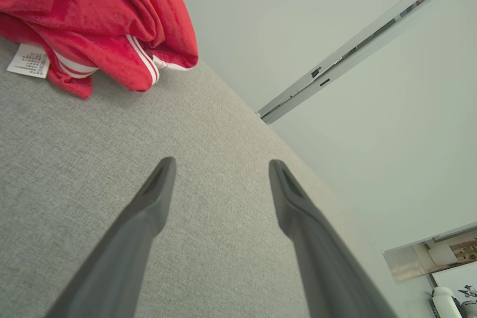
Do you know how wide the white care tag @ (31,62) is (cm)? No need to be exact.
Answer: 3
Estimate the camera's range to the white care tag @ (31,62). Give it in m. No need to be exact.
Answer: 0.17
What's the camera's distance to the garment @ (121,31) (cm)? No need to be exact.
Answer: 19
